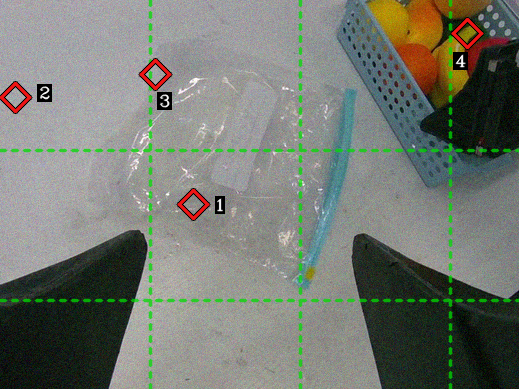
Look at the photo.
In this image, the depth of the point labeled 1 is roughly 41 centimetres.
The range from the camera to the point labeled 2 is 41 centimetres.
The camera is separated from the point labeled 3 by 46 centimetres.
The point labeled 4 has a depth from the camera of 46 centimetres.
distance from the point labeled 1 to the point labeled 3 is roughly 18 centimetres
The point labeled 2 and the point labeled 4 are 58 centimetres apart.
